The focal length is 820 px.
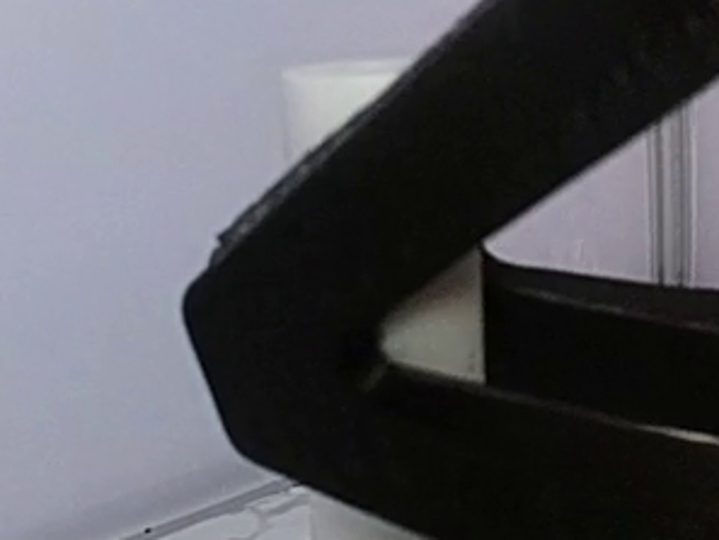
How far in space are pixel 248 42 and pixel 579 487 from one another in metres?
0.533

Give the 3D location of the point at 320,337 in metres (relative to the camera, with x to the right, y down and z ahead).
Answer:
(-0.003, 0.005, 0.062)

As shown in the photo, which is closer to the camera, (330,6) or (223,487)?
(330,6)

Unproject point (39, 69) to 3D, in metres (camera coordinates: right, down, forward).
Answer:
(-0.210, -0.127, 0.495)

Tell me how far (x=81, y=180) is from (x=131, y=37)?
0.102 m

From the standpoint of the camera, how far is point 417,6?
59.4 cm

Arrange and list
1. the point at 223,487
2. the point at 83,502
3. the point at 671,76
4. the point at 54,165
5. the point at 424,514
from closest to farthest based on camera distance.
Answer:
the point at 671,76
the point at 424,514
the point at 54,165
the point at 83,502
the point at 223,487

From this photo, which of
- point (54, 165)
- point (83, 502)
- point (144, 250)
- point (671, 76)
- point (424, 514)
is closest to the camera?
point (671, 76)

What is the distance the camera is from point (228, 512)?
2.022ft

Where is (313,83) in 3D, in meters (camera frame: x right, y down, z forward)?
(-0.004, -0.014, 0.062)

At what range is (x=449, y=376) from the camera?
0.201ft

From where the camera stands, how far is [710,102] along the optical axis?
0.684 m

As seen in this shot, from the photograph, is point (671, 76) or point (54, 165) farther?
point (54, 165)

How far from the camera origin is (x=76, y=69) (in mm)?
505

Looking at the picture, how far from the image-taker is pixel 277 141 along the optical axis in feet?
1.905

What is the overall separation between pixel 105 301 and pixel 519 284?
1.734 ft

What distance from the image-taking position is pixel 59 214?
0.530m

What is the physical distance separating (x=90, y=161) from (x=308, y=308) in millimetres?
505

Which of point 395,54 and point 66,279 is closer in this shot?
point 66,279

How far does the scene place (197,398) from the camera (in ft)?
2.027

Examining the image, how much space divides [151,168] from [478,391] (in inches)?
20.40

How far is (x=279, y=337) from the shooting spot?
65mm

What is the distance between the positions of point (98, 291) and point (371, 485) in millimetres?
527
